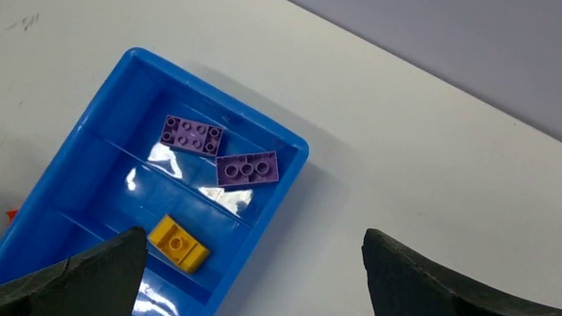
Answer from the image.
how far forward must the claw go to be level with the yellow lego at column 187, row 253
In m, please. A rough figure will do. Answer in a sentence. The gripper's remaining advance to be level with the yellow lego at column 187, row 253 is 0.11 m.
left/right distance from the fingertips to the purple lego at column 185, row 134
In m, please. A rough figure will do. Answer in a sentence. I need to move sideways to line up with the purple lego at column 185, row 134, and the move is 0.08 m left.
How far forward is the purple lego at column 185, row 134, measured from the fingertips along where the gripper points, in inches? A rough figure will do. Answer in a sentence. The approach-axis offset between the TCP and the purple lego at column 185, row 134 is 9 in.
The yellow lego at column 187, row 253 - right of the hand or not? No
